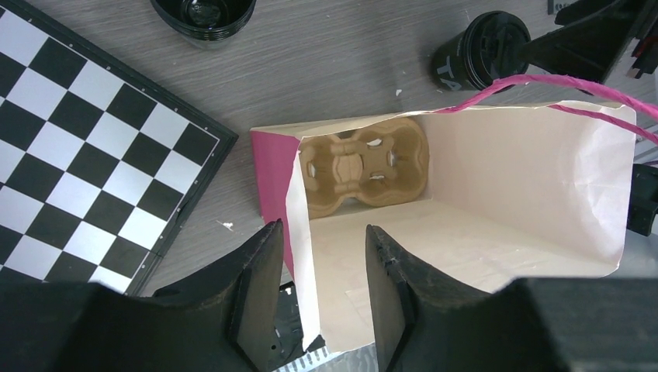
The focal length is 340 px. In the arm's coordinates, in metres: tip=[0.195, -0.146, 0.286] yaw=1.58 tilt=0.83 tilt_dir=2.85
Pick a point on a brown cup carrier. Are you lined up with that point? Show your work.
Brown cup carrier: pixel (366, 167)
Going straight down, the gripper lands at: (309, 219)
Error right in the picture: about 0.132 m
Error up in the picture: about 0.021 m
Picture right, in the arm's axes = (cos(yaw), sin(yaw)) = (cos(1.58), sin(1.58)) = (-0.009, 1.000)
Picture up, in the arm's axes = (-sin(yaw), cos(yaw)) = (-1.000, -0.009)
Move = error right * picture right + error up * picture up = 0.132 * (-0.009, 1.000) + 0.021 * (-1.000, -0.009) = (-0.022, 0.132) m
Goal = tip + move = (0.195, -0.146) + (-0.022, 0.132) = (0.173, -0.014) m
Distance to move = sqrt((-0.022)^2 + 0.132^2) = 0.134 m
Lined up (within 0.02 m)? 0.134 >= 0.02, so no
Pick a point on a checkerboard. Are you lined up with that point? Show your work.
Checkerboard: pixel (112, 153)
Going straight down, the gripper lands at: (309, 219)
Error right in the picture: about -0.145 m
Error up in the picture: about 0.035 m
Picture right, in the arm's axes = (cos(yaw), sin(yaw)) = (cos(1.58), sin(1.58)) = (-0.009, 1.000)
Picture up, in the arm's axes = (-sin(yaw), cos(yaw)) = (-1.000, -0.009)
Move = error right * picture right + error up * picture up = -0.145 * (-0.009, 1.000) + 0.035 * (-1.000, -0.009) = (-0.034, -0.145) m
Goal = tip + move = (0.195, -0.146) + (-0.034, -0.145) = (0.161, -0.291) m
Distance to move = sqrt((-0.034)^2 + (-0.145)^2) = 0.149 m
Lined up (within 0.02 m)? 0.149 >= 0.02, so no
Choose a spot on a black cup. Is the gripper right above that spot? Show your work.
Black cup: pixel (476, 60)
Going straight down, the gripper lands at: (309, 219)
Error right in the picture: about 0.233 m
Error up in the picture: about 0.142 m
Picture right, in the arm's axes = (cos(yaw), sin(yaw)) = (cos(1.58), sin(1.58)) = (-0.009, 1.000)
Picture up, in the arm's axes = (-sin(yaw), cos(yaw)) = (-1.000, -0.009)
Move = error right * picture right + error up * picture up = 0.233 * (-0.009, 1.000) + 0.142 * (-1.000, -0.009) = (-0.144, 0.232) m
Goal = tip + move = (0.195, -0.146) + (-0.144, 0.232) = (0.051, 0.086) m
Distance to move = sqrt((-0.144)^2 + 0.232^2) = 0.273 m
Lined up (within 0.02 m)? 0.273 >= 0.02, so no
